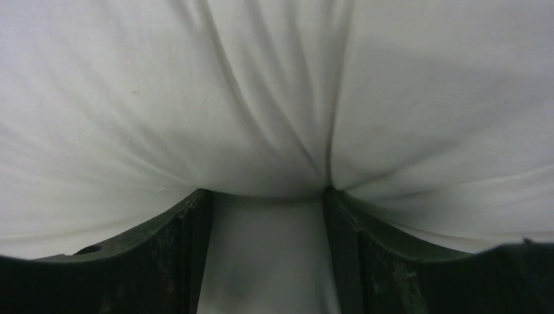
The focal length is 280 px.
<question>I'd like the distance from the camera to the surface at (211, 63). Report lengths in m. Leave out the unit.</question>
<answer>0.125</answer>
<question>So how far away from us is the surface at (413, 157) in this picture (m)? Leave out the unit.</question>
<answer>0.127</answer>
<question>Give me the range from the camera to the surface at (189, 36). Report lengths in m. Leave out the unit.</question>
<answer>0.123</answer>
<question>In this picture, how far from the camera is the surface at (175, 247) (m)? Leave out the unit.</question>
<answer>0.094</answer>
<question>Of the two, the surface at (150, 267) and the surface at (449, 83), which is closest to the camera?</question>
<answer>surface at (150, 267)</answer>
